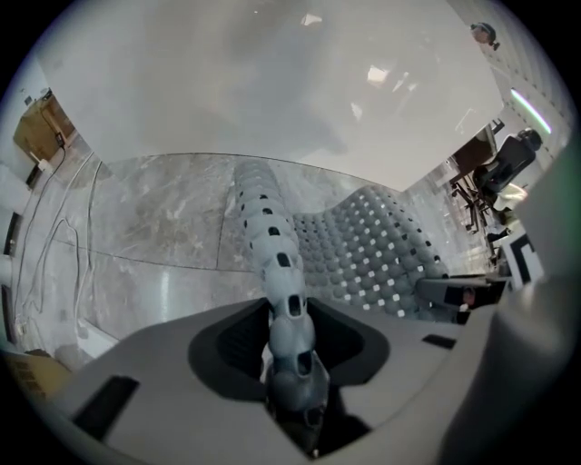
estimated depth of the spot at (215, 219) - 0.305 meters
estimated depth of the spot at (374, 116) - 0.263 meters
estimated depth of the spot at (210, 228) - 0.296 meters
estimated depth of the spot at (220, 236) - 0.296 meters
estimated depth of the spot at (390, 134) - 0.304 meters
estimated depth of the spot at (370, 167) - 0.431 meters
